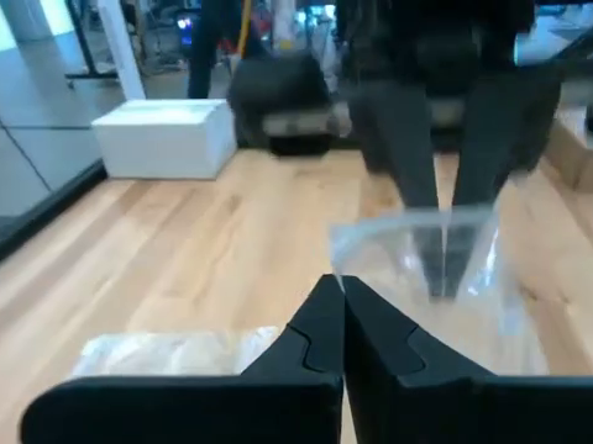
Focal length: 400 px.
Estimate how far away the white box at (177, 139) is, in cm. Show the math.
Real size ≈ 18.4 cm
Edge pixels: (96, 139), (235, 139)
Size in pixels = 235 - 96 = 139 px
Distance = focal length * real size / size in pixels = 400 * 18.4 / 139 = 52.9 cm
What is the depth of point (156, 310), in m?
0.343
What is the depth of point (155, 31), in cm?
431.2
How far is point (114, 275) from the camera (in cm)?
38.5
